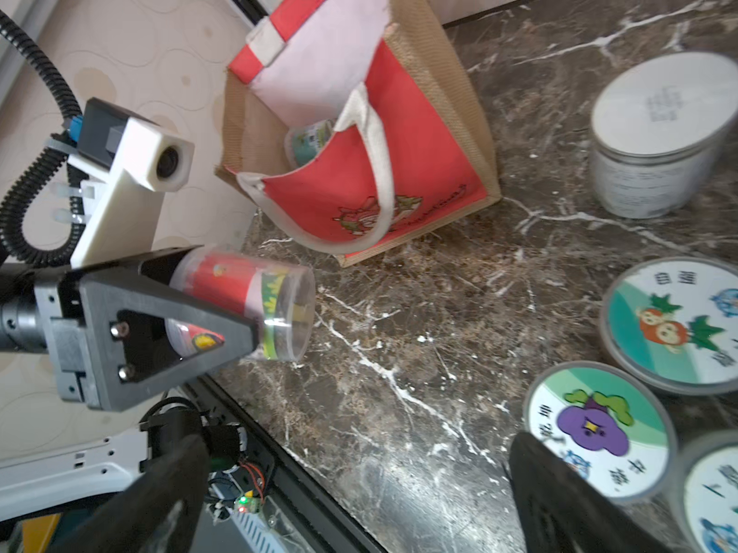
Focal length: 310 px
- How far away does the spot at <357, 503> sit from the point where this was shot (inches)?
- about 15.0 inches
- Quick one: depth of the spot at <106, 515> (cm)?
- about 6.2 centimetres
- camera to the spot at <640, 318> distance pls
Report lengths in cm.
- about 22.0 centimetres
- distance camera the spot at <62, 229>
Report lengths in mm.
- about 522 millimetres
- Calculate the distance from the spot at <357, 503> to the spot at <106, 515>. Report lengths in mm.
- about 384 millimetres
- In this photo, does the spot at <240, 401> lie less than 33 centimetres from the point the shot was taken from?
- no
